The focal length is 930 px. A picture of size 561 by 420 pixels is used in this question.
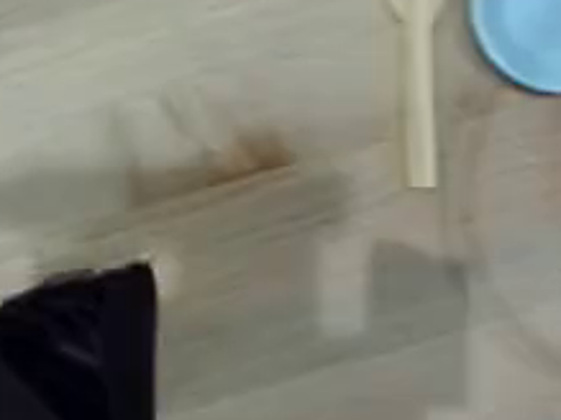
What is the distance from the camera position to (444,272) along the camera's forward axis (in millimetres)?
427

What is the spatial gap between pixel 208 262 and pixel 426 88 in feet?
0.409

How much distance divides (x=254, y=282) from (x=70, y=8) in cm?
14.6

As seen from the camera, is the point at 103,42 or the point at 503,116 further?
the point at 503,116

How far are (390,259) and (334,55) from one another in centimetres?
9.5

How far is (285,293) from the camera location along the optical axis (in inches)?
16.33

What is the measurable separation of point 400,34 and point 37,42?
16.2 centimetres

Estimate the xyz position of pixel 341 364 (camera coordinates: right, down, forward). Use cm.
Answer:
(2.6, 6.8, 41.7)

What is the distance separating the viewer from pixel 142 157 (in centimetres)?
40.7

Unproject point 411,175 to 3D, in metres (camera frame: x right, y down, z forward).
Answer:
(0.057, -0.015, 0.426)

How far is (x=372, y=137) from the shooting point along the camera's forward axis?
425 mm

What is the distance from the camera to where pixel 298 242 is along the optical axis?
417 mm

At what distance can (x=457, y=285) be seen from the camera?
1.403ft

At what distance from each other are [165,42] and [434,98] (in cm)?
12.3

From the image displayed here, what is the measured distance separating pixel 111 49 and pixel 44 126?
0.148 feet

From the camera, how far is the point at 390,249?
0.424 m

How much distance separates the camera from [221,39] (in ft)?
1.364

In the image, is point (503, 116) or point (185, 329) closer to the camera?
point (185, 329)

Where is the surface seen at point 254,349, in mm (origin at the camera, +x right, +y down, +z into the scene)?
(-12, 61, 411)

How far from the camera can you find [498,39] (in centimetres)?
42.8

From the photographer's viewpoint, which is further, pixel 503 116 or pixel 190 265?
pixel 503 116
